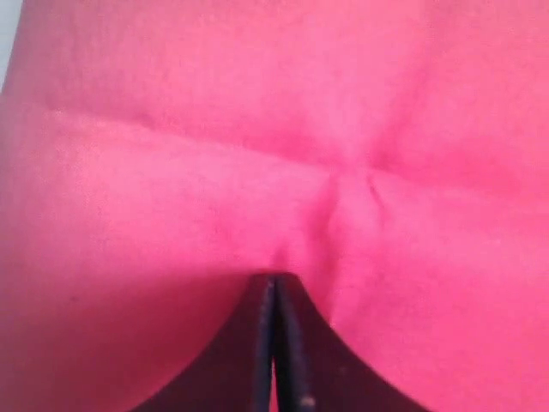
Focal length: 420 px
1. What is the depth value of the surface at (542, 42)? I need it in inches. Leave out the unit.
5
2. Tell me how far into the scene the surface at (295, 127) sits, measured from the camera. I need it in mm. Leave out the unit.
115
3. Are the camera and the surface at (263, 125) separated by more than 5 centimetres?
yes
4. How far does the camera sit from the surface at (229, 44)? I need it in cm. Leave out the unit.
11
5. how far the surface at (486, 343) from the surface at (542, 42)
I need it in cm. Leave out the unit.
8
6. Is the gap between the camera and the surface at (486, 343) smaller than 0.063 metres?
no
